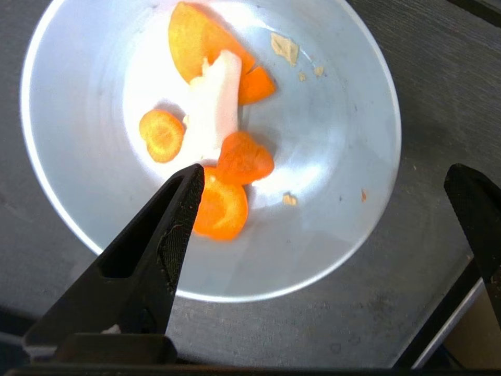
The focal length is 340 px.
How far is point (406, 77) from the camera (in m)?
0.148
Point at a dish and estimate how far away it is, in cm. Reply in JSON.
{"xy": [303, 131], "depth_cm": 15.7}
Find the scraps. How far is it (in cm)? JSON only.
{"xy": [223, 209], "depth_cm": 14.8}
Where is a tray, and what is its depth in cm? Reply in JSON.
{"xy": [461, 104], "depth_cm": 15.3}
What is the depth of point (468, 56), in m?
0.145
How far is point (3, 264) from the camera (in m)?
0.180
